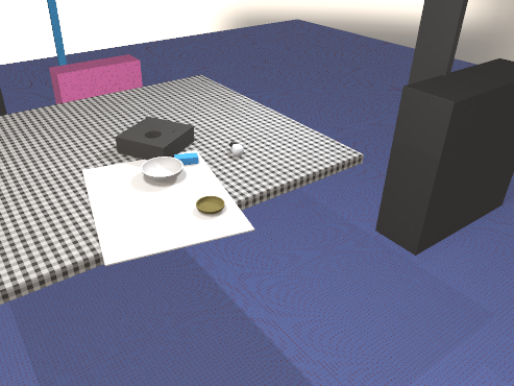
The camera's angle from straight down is 58 deg.
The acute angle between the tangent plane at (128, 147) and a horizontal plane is 90 deg.
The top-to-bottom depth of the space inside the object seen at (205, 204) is 0.9 cm.
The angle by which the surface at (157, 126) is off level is 2 deg.
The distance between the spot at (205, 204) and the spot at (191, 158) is 18.4 cm.
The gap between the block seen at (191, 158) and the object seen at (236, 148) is 8.7 cm.
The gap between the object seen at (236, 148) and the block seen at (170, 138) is 10.4 cm.
